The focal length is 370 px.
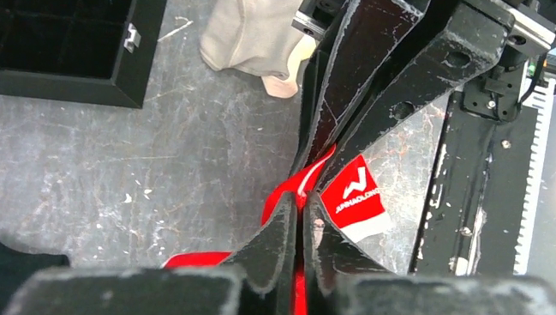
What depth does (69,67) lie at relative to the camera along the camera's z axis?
0.461 m

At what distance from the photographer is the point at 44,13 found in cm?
47.7

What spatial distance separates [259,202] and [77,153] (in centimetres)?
24.1

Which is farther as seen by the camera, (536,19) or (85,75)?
(85,75)

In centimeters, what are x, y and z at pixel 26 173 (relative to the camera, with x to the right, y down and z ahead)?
(-31.5, 2.0, 48.6)

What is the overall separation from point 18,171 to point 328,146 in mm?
474

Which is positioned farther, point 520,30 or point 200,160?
point 200,160

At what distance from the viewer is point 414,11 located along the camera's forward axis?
108mm

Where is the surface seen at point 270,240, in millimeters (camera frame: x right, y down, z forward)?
(-2, 20, 92)

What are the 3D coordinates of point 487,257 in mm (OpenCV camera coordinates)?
(249, 119, 425)

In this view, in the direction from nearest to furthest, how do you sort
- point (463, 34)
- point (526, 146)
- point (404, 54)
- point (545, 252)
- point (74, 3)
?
point (463, 34), point (404, 54), point (545, 252), point (526, 146), point (74, 3)

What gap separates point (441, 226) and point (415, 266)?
5.9 centimetres

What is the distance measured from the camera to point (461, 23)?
11.0 cm

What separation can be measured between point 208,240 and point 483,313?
17.46 inches

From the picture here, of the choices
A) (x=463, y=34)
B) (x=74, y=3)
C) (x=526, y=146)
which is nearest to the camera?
(x=463, y=34)

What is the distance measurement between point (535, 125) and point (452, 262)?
0.212 meters

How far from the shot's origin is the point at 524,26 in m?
0.118

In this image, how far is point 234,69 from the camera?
1.649ft

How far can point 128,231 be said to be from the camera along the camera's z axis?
462mm

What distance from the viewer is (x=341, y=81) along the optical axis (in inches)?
5.68

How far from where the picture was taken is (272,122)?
1.583ft

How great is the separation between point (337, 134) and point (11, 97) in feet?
1.705

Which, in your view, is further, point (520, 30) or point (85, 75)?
point (85, 75)
